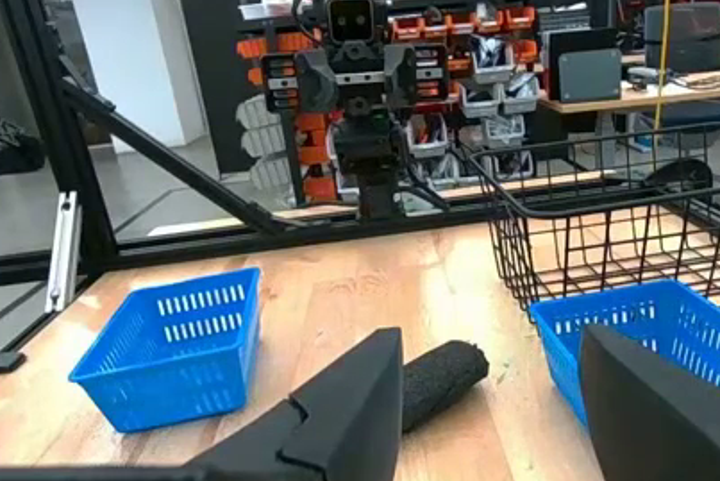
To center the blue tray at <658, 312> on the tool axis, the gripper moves 0.149 m to the right and 0.131 m down.
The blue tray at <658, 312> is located 0.336 m from the end effector's fingertips.
